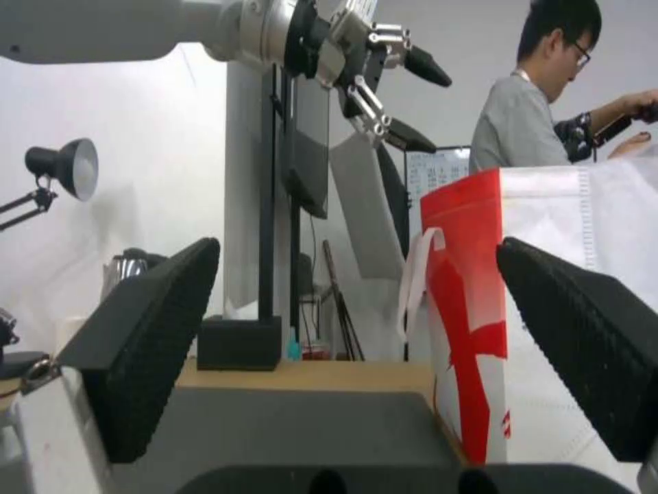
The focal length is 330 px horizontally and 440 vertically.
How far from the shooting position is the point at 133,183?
1.008 meters

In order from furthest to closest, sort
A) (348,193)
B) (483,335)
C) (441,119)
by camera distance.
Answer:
(441,119) → (348,193) → (483,335)

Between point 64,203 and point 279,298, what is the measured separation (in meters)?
0.775

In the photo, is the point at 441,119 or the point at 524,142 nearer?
the point at 524,142

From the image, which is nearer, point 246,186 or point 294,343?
point 246,186

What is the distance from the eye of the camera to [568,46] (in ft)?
3.651

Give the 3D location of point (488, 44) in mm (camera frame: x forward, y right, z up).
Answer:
(3012, 1426, 1405)

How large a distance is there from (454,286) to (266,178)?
81.8cm

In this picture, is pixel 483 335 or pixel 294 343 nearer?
pixel 483 335

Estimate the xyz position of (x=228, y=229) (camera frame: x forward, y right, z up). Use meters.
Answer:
(1.015, -0.314, 0.047)

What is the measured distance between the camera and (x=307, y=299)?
2022 millimetres

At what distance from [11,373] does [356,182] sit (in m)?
1.575

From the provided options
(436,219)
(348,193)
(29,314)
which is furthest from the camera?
(348,193)

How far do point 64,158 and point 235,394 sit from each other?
0.588m

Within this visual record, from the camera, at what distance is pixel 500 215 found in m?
0.362

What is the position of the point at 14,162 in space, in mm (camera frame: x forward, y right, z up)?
(1044, -1002, 209)

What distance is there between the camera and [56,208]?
102.3 centimetres

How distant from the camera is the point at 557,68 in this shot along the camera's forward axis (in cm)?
113.8

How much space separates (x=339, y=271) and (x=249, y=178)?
2078 millimetres

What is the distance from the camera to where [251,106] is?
119.6 centimetres

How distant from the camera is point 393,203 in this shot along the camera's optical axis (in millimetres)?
1912

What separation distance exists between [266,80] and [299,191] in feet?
0.993

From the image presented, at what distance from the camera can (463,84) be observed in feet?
9.907
